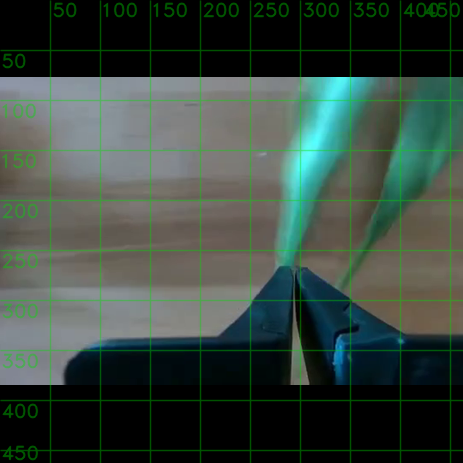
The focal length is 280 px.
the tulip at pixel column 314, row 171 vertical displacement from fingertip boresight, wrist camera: Up 3.7 cm
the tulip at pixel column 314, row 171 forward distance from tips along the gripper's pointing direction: 2.9 cm
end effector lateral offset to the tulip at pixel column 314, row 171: Right 0.8 cm
